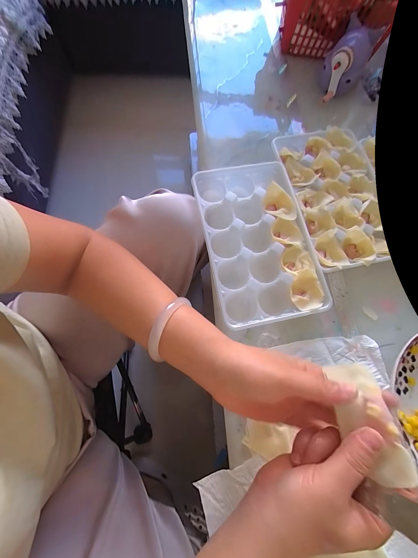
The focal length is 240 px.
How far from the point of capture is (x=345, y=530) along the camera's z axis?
162mm

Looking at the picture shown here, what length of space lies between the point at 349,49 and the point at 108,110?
85.1 cm

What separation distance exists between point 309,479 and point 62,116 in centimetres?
111.2

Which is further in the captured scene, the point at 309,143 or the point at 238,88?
the point at 238,88

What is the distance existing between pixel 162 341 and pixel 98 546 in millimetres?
271

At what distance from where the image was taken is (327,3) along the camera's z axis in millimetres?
404

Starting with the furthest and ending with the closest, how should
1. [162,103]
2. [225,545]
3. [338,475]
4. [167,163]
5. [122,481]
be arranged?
[167,163] → [162,103] → [122,481] → [225,545] → [338,475]

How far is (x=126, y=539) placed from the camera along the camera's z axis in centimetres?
29.4

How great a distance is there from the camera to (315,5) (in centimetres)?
40.5

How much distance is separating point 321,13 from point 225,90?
191mm

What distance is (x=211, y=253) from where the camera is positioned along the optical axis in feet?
1.06

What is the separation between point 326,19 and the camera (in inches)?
16.58

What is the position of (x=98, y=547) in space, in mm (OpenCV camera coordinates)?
(-129, 314, 285)

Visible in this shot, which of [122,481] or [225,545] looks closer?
[225,545]

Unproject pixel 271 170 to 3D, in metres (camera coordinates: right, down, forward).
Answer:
(0.093, -0.161, 0.364)

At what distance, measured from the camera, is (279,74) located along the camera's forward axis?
1.501 feet

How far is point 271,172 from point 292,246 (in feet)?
0.40

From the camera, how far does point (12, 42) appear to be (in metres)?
0.60

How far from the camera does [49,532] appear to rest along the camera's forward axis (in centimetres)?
29.7

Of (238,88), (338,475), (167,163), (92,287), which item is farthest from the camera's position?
(167,163)

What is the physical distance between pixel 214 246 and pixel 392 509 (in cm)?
28.3

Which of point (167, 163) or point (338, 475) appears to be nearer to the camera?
point (338, 475)

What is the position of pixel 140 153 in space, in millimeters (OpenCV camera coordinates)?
(-306, -556, 1081)
